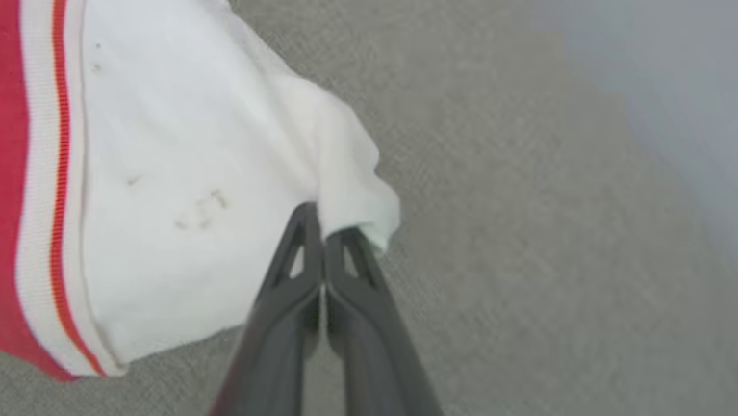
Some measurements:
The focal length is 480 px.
- pixel [631, 166] z-depth: 27 centimetres
- line length pixel [471, 166] to pixel [699, 302]: 16 centimetres
- depth to pixel [580, 198]: 25 centimetres
- pixel [541, 37] depth value: 26 centimetres
- shallower of pixel [471, 166] and pixel [699, 302]: pixel [471, 166]
